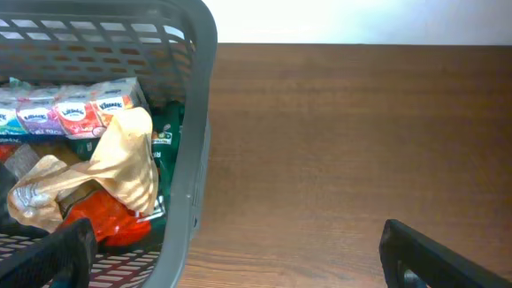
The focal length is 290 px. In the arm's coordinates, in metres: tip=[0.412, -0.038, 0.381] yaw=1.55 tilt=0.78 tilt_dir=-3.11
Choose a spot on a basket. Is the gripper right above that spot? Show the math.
Basket: pixel (65, 32)
Going straight down, the gripper lands at: (251, 233)
Gap right in the image ≈ -0.215 m
Gap up in the image ≈ 0.222 m
Image right, in the arm's axes = (cos(yaw), sin(yaw)) = (cos(1.55), sin(1.55)) = (0.021, 1.000)
Image up, in the arm's axes = (-sin(yaw), cos(yaw)) = (-1.000, 0.021)
Move = gap right * image right + gap up * image up = -0.215 * (0.021, 1.000) + 0.222 * (-1.000, 0.021) = (-0.227, -0.210) m
Goal = tip + move = (0.412, -0.038) + (-0.227, -0.210) = (0.185, -0.248) m
Distance to move = sqrt((-0.227)^2 + (-0.210)^2) = 0.309 m
Lined up (within 0.02 m)? 0.309 >= 0.02, so no
